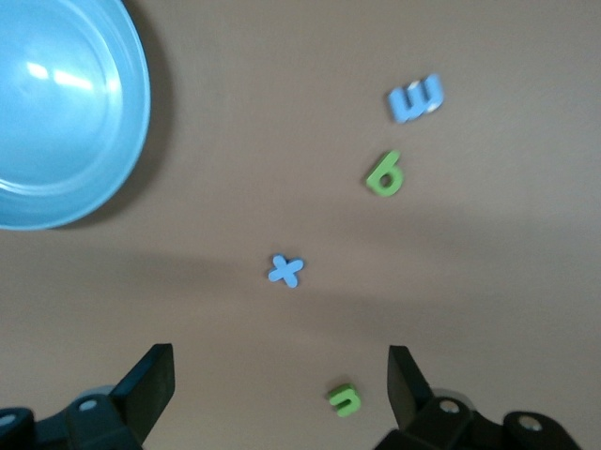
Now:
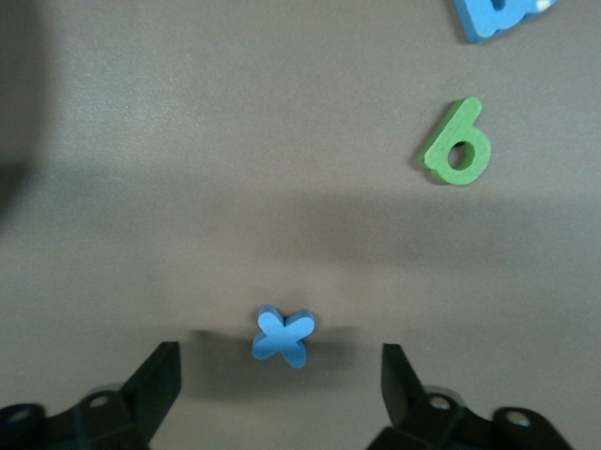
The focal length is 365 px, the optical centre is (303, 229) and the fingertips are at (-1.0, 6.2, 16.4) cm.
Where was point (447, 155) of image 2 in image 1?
[379, 179]
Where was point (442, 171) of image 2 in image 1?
[376, 187]
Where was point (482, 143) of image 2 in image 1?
[398, 175]
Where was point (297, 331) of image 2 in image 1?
[293, 267]
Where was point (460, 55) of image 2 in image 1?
[389, 128]
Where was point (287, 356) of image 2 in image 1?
[287, 280]
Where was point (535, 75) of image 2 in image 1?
[429, 142]
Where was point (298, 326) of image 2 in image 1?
[294, 264]
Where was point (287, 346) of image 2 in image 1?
[287, 275]
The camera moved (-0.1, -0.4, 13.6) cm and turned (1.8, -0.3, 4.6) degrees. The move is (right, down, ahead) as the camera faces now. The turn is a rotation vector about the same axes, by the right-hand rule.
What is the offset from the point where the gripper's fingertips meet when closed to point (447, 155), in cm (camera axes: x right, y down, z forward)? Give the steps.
In image 1: (379, 179)
Lens distortion: small
Without the rotation = (379, 179) rotated by (-1.8, 0.3, -4.6) degrees = (377, 185)
Disparity in x = 377 - 447 = -70 px
Pixels from centre = 377 - 303 = 74 px
Depth = (focal length * move right - pixels from centre * move ahead) / disparity = (365 * (-0.1) - 74 * 13.6) / (-70) = (-36.5 - 1006.4) / (-70) = -1042.9 / (-70) = 14.9 cm
Right of the camera = (x - centre x) * depth / focal length = (447 - 303) * 14.9 / 365 = 5.9 cm
Down from the camera = (y - centre y) * depth / focal length = (155 - 229) * 14.9 / 365 = -3.0 cm
From the fingertips = (right, down, depth) - fingertips = (5.9, -3.0, 14.9) - (-1.0, 6.2, 16.4) = (6.9, -9.2, -1.5) cm
Is that point where the fingertips would close? no
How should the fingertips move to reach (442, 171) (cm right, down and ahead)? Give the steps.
In image 1: (376, 187)
Lens distortion: small
Without the rotation = (376, 187) rotated by (-1.8, 0.3, -4.6) degrees = (375, 193)
Disparity in x = 375 - 442 = -67 px
Pixels from centre = 375 - 303 = 72 px
Depth = (focal length * move right - pixels from centre * move ahead) / disparity = (365 * (-0.1) - 72 * 13.6) / (-67) = (-36.5 - 979.2) / (-67) = -1015.7 / (-67) = 15.2 cm
Right of the camera = (x - centre x) * depth / focal length = (442 - 303) * 15.2 / 365 = 5.8 cm
Down from the camera = (y - centre y) * depth / focal length = (171 - 229) * 15.2 / 365 = -2.4 cm
From the fingertips = (right, down, depth) - fingertips = (5.8, -2.4, 15.2) - (-1.0, 6.2, 16.4) = (6.8, -8.6, -1.2) cm
Is that point where the fingertips would close? no
